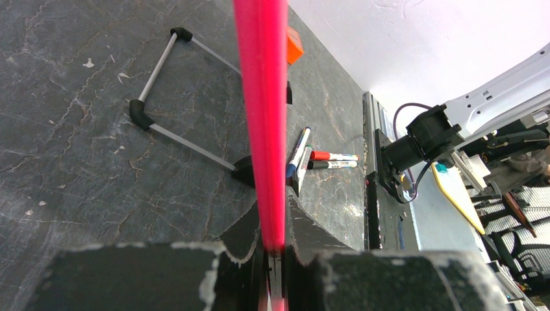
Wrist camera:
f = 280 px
[request] Pick the nearer of the spot at pixel column 135, row 227 and the spot at pixel column 232, row 72.
[reply] the spot at pixel column 135, row 227
[request] Find the distance between the spot at pixel column 359, row 72 and the camera.
[reply] 31.7 in
[request] What's the range from the camera to the spot at pixel column 236, row 205?
[reply] 9.9 in
[request] Can you tell me whether the spot at pixel column 226, row 213 or the spot at pixel column 81, row 208 is closer to the camera?
[reply] the spot at pixel column 81, row 208
[request] For this image, determine the depth of the spot at pixel column 489, row 48.
[reply] 27.8 in
